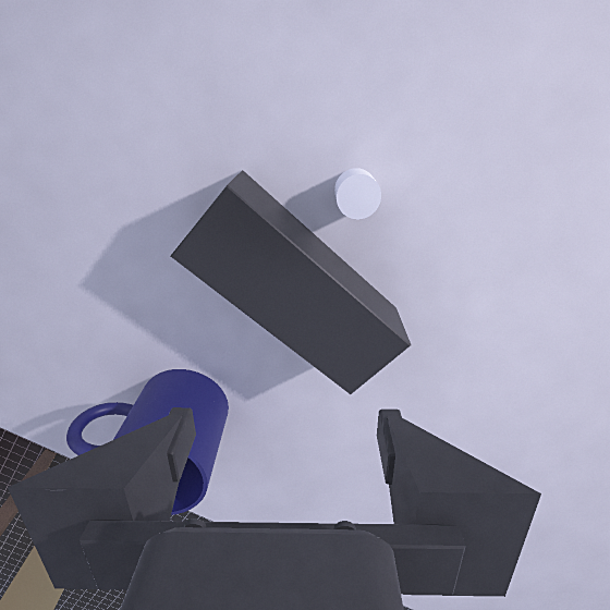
the cap at <357, 193>–the mug at <157, 406> distance (centimetres) = 20.5
closest to lens, the mug at <157, 406> or the cap at <357, 193> = cap
the spot at <158, 15> camera range (centimetres) = 22.9
